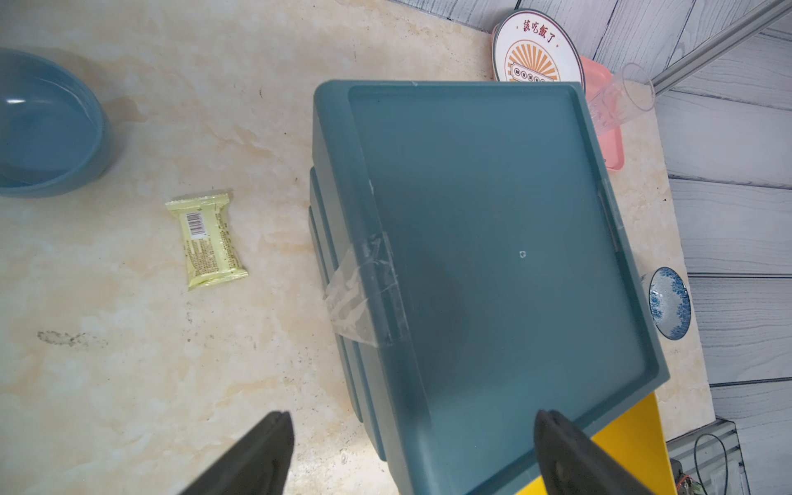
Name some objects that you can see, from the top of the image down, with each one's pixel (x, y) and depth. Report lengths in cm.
1. white round plate: [529, 45], 48.3 cm
2. pink plastic tray: [597, 75], 56.8 cm
3. yellow snack packet: [211, 259], 28.3 cm
4. teal plastic storage box: [476, 263], 14.7 cm
5. blue and white bowl: [669, 299], 50.4 cm

